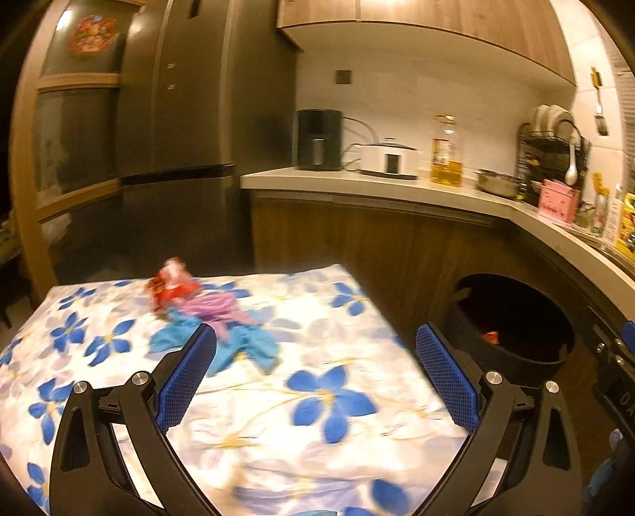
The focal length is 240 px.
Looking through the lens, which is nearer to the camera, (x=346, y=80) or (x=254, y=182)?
(x=254, y=182)

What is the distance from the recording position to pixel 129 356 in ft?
0.788

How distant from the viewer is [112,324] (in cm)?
28.8

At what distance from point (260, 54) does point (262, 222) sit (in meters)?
0.731

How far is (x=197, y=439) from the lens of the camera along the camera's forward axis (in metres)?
0.166

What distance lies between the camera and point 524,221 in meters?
0.533

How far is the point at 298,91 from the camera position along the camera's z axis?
1.162 m

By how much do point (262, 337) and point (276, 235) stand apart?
0.686 m

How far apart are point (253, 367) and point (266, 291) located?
0.657ft

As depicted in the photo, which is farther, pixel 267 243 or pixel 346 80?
pixel 346 80

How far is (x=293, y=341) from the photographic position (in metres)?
0.322

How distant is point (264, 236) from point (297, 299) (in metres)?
0.567

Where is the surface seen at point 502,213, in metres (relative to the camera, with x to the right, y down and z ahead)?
(0.634, -0.158, 0.645)

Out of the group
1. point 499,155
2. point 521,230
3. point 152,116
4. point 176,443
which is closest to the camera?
point 176,443

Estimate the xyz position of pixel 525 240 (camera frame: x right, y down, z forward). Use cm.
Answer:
(65.7, -6.0, 55.9)

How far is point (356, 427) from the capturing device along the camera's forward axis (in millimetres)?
200

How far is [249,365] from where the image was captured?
0.266 m
